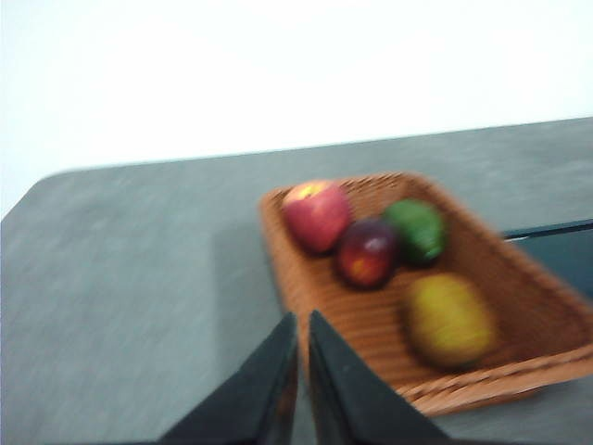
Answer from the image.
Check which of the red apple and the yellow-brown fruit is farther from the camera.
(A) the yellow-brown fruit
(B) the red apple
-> B
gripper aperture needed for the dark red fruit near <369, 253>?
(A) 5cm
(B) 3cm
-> A
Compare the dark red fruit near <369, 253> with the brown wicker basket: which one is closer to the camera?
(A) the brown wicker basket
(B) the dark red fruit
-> A
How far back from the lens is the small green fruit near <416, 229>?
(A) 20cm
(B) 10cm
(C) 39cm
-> C
